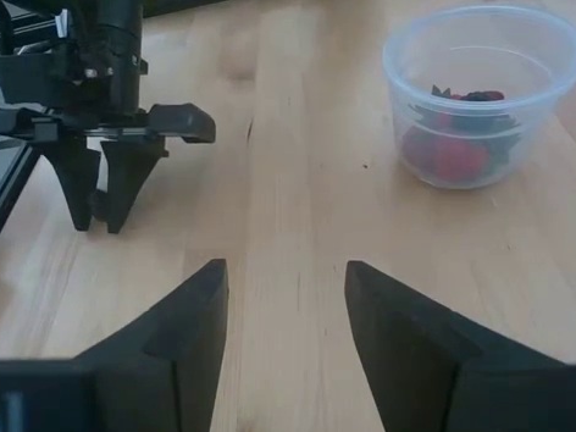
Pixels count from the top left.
**Question:** Work out how far left or right the round translucent tub at pixel (398, 84) is from the claw. Round it.
**Answer:** Right 3 inches.

**Question:** Up or down relative to the camera picture to get the arm pointing at the round translucent tub at pixel (398, 84)?
**Answer:** Up.

**Question:** How far forward until the jaws are level with the round translucent tub at pixel (398, 84)? Round it.
**Answer:** About 6 inches.

